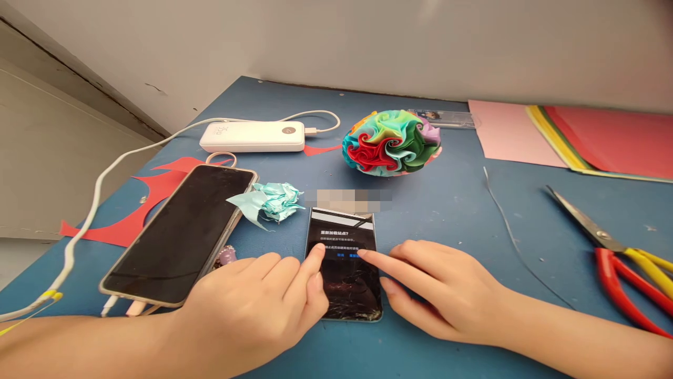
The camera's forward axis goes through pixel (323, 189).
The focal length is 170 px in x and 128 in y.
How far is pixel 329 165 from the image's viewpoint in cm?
25.2

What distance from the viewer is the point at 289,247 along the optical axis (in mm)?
186

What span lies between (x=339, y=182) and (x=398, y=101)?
302mm

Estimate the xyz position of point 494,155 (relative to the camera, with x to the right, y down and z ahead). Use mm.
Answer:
(279, -74, 271)

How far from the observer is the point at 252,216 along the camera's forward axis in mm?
169

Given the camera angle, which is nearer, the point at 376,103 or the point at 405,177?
the point at 405,177

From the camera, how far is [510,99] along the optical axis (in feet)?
1.126

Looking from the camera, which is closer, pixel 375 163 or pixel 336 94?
pixel 375 163

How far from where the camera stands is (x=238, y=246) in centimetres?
18.5

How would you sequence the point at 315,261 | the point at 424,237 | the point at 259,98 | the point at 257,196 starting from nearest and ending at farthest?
1. the point at 315,261
2. the point at 257,196
3. the point at 424,237
4. the point at 259,98

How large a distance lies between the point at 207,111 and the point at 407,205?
41.1 centimetres

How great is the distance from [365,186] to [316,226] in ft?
0.331

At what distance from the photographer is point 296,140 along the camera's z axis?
24.7cm

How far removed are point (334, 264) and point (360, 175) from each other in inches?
6.05

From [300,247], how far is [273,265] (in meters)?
0.061

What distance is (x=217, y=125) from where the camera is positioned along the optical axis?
0.255 metres

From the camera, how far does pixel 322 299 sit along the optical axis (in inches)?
4.64

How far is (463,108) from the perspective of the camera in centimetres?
34.5

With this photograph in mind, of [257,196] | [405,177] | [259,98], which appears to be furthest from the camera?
[259,98]

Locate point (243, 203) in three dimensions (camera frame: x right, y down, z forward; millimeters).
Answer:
(-81, 18, 171)

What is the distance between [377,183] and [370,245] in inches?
4.35

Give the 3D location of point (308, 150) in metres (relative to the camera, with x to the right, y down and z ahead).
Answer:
(-0.024, -0.085, 0.270)

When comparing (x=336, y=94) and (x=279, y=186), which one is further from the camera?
(x=336, y=94)
